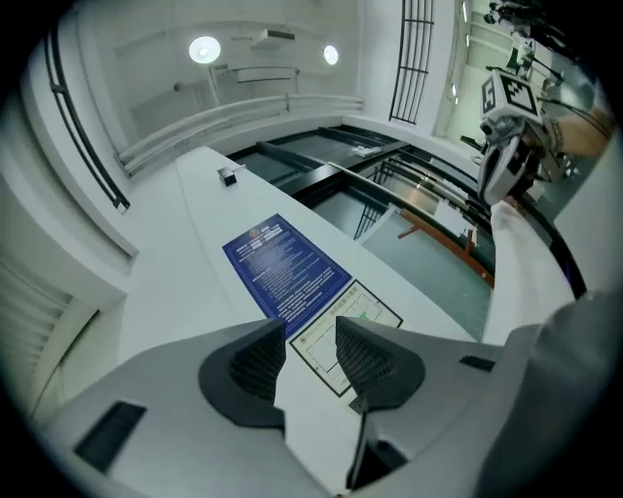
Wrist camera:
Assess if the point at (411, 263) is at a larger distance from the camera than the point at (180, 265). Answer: Yes.
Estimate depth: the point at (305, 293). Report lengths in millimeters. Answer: 463
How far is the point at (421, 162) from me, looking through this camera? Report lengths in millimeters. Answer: 2003
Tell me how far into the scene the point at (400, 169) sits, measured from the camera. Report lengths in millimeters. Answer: 1678
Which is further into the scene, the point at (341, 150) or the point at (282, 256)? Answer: point at (341, 150)
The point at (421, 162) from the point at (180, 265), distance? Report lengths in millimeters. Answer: 3305
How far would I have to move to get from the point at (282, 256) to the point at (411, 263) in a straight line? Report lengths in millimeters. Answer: 938
